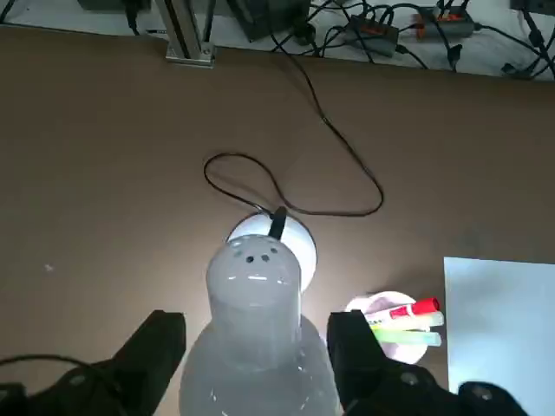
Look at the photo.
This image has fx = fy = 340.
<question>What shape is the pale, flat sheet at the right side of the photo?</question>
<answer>Rectangular, with straight edges</answer>
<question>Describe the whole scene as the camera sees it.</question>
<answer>A brown tabletop is seen from above, with a translucent rounded object and two black gripper fingers at the bottom edge. A black cable curls across the table to a round white base, and a few markers sit in a light container beside a pale sheet on the right. Along the top edge there is a tangle of cables and small boxes.</answer>
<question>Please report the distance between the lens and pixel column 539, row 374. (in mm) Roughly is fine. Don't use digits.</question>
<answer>four hundred eighty-seven millimetres</answer>
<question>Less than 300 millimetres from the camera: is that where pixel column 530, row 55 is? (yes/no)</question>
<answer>no</answer>
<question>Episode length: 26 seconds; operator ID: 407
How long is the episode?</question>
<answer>The episode is 26 seconds long.</answer>
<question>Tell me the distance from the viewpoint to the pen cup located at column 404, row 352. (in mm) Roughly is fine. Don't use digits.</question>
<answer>four hundred nineteen millimetres</answer>
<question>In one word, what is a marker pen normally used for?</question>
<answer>Writing</answer>
